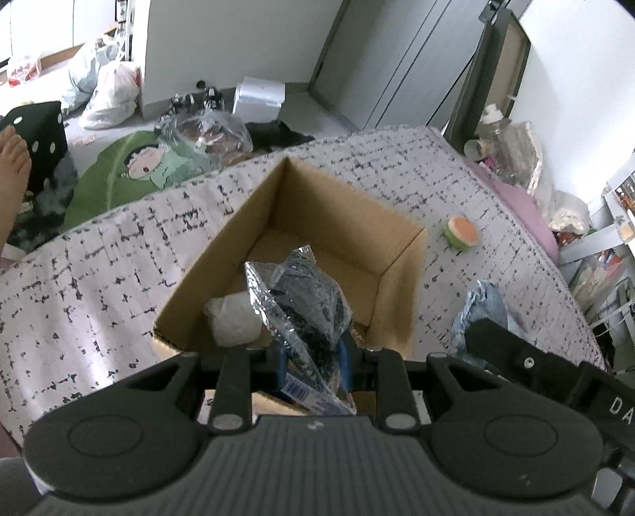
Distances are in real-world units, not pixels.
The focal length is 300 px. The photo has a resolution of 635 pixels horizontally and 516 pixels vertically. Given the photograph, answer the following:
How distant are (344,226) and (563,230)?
73.3 centimetres

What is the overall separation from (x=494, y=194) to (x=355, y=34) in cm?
113.4

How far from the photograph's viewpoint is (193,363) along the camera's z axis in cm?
8.3

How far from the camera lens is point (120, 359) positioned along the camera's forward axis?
202mm

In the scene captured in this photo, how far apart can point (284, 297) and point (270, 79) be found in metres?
1.485

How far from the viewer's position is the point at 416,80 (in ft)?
3.350

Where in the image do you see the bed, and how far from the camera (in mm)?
(99, 286), 224 mm

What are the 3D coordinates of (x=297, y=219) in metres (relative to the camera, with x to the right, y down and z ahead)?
(-0.019, -0.048, 0.310)

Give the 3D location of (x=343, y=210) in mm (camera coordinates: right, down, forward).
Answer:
(28, -54, 283)

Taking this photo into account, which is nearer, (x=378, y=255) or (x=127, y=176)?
(x=378, y=255)

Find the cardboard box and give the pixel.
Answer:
[401, 278]

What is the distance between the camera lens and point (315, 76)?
139.7cm

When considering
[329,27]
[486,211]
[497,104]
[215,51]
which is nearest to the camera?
[486,211]

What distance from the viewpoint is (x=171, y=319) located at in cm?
16.7

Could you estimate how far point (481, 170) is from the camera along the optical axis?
626mm

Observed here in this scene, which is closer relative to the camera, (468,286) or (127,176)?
(468,286)

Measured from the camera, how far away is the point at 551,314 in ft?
1.353

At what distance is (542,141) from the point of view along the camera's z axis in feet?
2.449

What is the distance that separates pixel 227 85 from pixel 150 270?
1246 mm
